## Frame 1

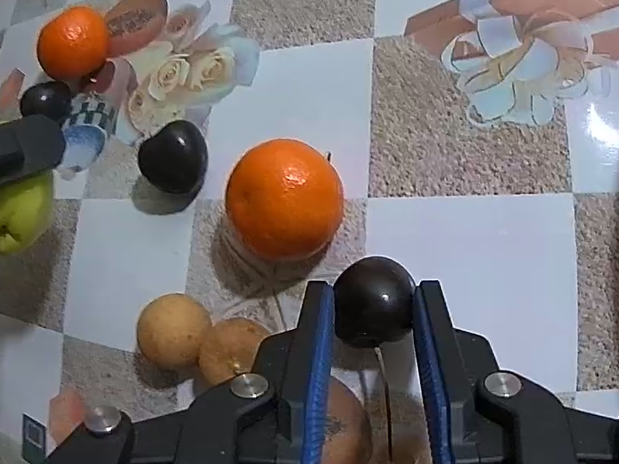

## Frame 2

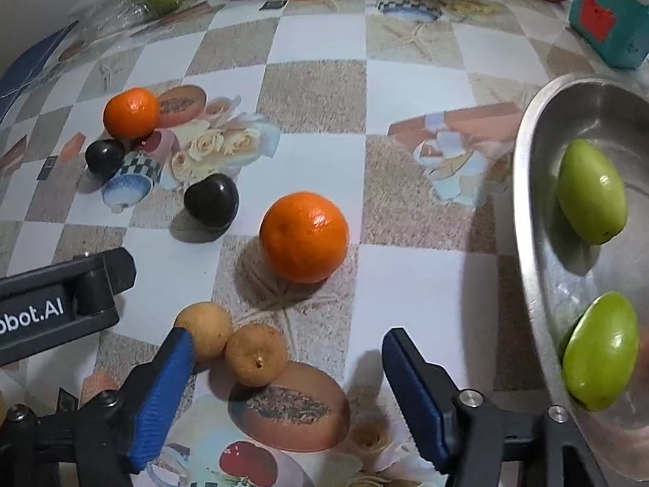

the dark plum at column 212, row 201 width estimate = 0.026 m
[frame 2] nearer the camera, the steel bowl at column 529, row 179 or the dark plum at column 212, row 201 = the steel bowl
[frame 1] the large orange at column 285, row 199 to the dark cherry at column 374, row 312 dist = 0.039 m
